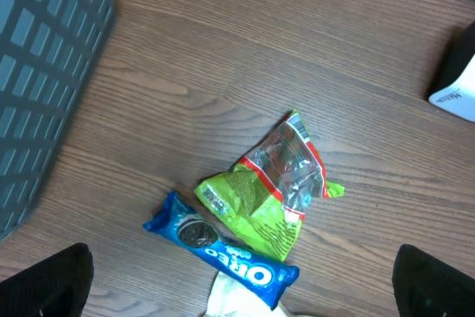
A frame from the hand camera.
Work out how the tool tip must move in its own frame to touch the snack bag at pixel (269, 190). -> Right by 3.7 cm / down by 11.1 cm / forward by 21.9 cm.
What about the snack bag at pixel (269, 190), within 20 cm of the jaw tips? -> No.
